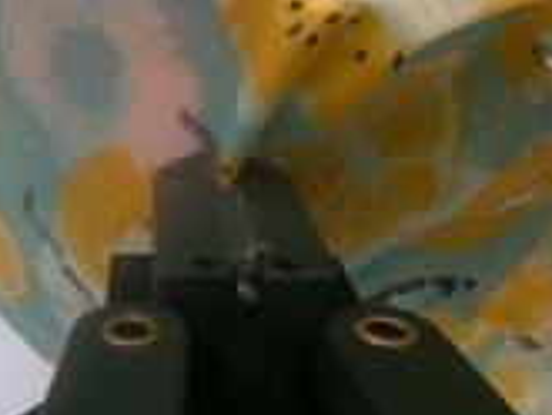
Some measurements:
Estimate the distance that separates the point at x=252, y=346 and the point at x=48, y=339. In inches, please. Format: JSON
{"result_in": 6.1}
What's the camera depth reading for the point at x=48, y=339, in inches? Format: JSON
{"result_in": 8.6}
How far off is the point at x=279, y=51 from whoever took this picture, in inches? Format: JSON
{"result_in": 3.6}
What is the distance between the point at x=279, y=51 and the point at x=252, y=212, measured point to point, in inches? Format: JSON
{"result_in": 0.8}
Given the point at x=252, y=212 and the point at x=352, y=359, return the one closer to the camera. Format: JSON
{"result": "point at x=352, y=359"}
How much distance separates the camera from the point at x=252, y=346, in inches? Format: JSON
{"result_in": 3.2}
Which is the far one, the point at x=192, y=225 or the point at x=58, y=115? Format: JSON
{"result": "point at x=58, y=115"}
